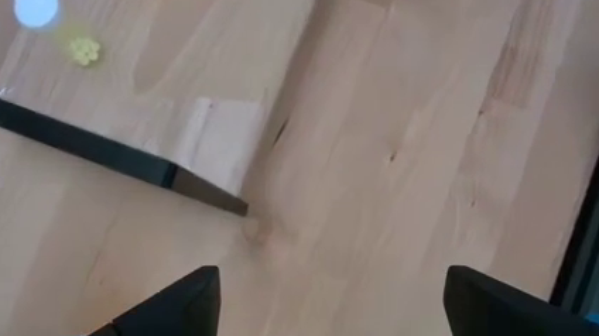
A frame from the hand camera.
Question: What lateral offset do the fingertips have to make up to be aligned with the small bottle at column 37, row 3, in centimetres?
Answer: Left by 16.0 centimetres.

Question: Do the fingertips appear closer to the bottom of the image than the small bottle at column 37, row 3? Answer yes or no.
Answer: Yes.

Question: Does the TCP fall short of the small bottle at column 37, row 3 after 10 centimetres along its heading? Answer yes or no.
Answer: Yes.

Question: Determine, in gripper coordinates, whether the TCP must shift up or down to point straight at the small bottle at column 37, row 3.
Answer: Up.

